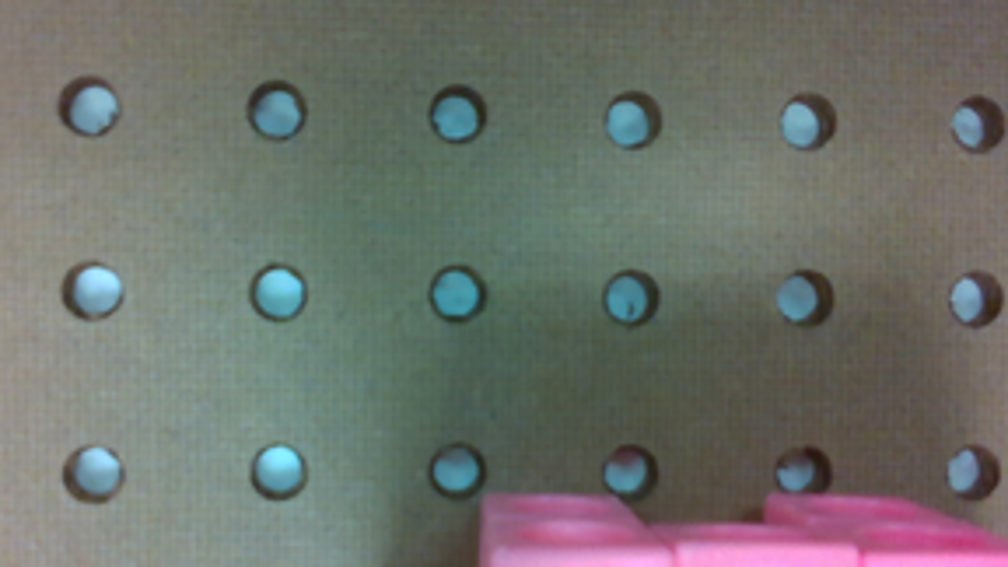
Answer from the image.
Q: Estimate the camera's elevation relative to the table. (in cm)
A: 15.2
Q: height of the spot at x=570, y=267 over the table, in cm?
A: 0.0
